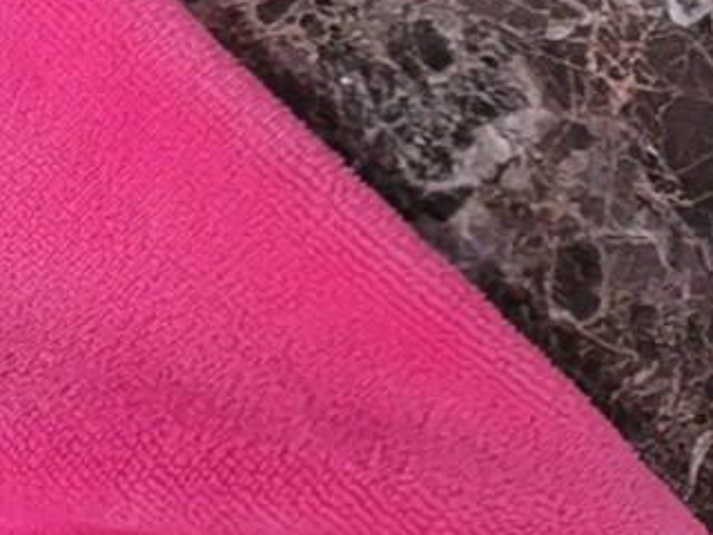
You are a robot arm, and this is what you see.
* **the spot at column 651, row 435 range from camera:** 10.6cm
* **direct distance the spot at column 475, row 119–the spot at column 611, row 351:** 3.9cm
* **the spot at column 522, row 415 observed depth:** 9.2cm
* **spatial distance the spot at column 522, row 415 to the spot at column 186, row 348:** 4.3cm
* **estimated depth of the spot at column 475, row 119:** 10.5cm
